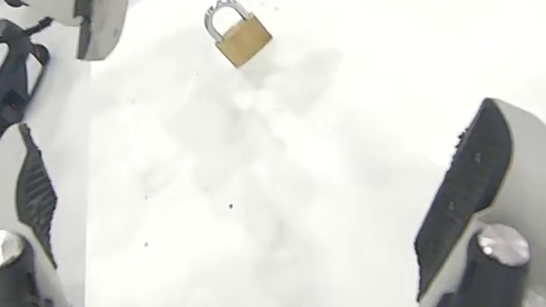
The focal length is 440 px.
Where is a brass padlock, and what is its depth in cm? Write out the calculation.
Position in the image: (246, 37)
Edges: (216, 45), (252, 14)
Size in pixels = √((252 − 216)² + (45 − 14)²) = 48 px
Physical size ≈ 4.2 cm
Depth = focal length × physical size / size in pixels = 440 × 4.2 / 48 = 38.5 cm
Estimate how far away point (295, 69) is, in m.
0.362
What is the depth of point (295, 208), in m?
0.286
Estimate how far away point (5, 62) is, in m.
2.135
